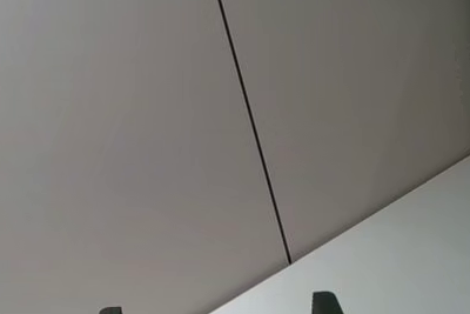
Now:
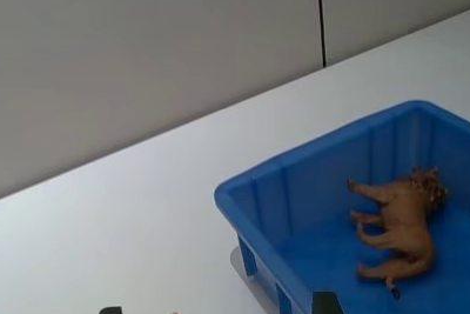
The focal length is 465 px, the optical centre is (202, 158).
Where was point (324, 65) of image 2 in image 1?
[289, 261]
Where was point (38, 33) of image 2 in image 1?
[11, 282]
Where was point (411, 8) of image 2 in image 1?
[360, 197]
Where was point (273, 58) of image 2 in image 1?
[239, 264]
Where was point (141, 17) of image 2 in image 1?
[109, 250]
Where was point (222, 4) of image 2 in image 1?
[185, 225]
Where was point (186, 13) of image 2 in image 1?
[151, 239]
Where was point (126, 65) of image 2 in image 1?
[98, 296]
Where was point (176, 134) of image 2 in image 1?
out of view
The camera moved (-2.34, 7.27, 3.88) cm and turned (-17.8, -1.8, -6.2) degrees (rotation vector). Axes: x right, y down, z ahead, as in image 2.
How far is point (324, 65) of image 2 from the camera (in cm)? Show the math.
Match in image 1: (289, 261)
Lens distortion: small
Without the rotation = (289, 261) rotated by (17.8, 1.8, 6.2) degrees = (298, 125)
Disparity in y = 125 − 65 = 60 px
Pixels from centre = 125 − 158 = -33 px
Depth = (focal length × move down − pixels from centre × move ahead) ÷ disparity = (465 × 7.27 − (-33) × 3.88) ÷ 60 = (3380.55 − (-128.04)) ÷ 60 = 3508.59 ÷ 60 = 58.5 cm
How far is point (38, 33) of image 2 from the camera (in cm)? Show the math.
Match in image 1: (11, 282)
Lens distortion: small
Without the rotation = (11, 282) rotated by (17.8, 1.8, 6.2) degrees = (29, 115)
Disparity in y = 115 − 33 = 82 px
Pixels from centre = 115 − 158 = -43 px
Depth = (focal length × move down − pixels from centre × move ahead) ÷ disparity = (465 × 7.27 − (-43) × 3.88) ÷ 82 = (3380.55 − (-166.84)) ÷ 82 = 3547.39 ÷ 82 = 43.3 cm
